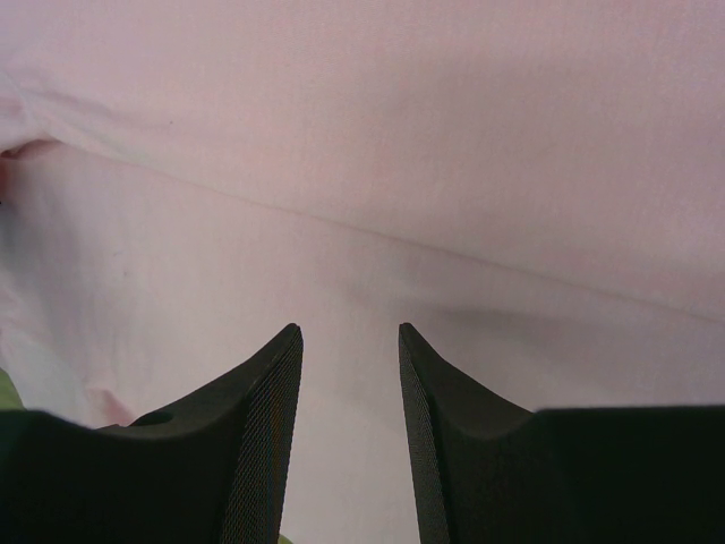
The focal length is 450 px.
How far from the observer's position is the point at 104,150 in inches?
9.73

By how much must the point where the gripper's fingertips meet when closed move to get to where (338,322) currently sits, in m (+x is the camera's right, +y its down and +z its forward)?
(-0.007, 0.002, 0.054)

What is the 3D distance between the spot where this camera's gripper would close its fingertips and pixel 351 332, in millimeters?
52

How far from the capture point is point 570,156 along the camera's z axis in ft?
0.459

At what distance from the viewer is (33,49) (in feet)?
0.856

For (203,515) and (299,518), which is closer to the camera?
(203,515)

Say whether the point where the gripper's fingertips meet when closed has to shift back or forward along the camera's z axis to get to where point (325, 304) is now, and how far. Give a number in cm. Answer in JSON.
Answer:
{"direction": "forward", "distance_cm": 5.4}

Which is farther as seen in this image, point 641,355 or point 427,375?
point 641,355

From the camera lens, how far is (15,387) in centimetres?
40.8

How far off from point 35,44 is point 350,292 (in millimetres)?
242

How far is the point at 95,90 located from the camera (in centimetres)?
24.1

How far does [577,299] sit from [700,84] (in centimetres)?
7.0

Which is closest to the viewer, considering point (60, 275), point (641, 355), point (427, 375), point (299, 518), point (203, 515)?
point (203, 515)

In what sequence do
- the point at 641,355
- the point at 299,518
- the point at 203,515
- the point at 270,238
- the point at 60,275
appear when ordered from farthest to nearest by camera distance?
the point at 60,275, the point at 299,518, the point at 270,238, the point at 641,355, the point at 203,515

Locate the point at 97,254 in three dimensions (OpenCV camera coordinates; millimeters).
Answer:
(-171, -13, 284)

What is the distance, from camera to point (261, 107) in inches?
7.56

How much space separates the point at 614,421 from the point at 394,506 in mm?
209

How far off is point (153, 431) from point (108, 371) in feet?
0.987

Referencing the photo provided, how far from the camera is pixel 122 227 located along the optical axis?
264mm

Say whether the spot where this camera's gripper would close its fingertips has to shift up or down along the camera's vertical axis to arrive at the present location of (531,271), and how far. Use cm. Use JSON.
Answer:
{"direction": "up", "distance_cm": 2.1}

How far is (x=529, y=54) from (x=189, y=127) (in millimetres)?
156

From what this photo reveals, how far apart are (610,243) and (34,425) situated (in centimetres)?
15.0

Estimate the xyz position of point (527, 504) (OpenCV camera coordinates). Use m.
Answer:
(0.015, 0.021, 0.040)

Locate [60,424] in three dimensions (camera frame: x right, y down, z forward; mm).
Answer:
(-26, 13, 38)

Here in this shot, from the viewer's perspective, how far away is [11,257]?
1.131 ft

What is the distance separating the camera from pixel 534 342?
0.529 feet

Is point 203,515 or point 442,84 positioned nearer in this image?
point 203,515
